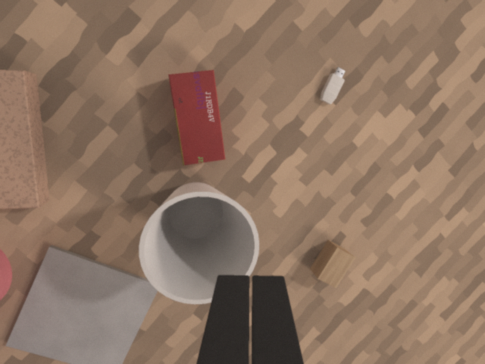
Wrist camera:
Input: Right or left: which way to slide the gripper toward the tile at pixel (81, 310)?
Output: Left.
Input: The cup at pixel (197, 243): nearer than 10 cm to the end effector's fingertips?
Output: No.
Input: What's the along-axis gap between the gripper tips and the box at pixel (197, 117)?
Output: About 16.0 cm.
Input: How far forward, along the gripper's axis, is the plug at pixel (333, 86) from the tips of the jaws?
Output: About 20.4 cm.
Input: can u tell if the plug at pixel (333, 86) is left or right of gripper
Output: Right.
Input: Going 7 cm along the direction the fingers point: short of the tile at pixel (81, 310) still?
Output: Yes.
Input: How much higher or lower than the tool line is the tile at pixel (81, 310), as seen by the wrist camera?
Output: 12.3 cm down.
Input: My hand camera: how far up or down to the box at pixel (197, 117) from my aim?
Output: 3.7 cm up.
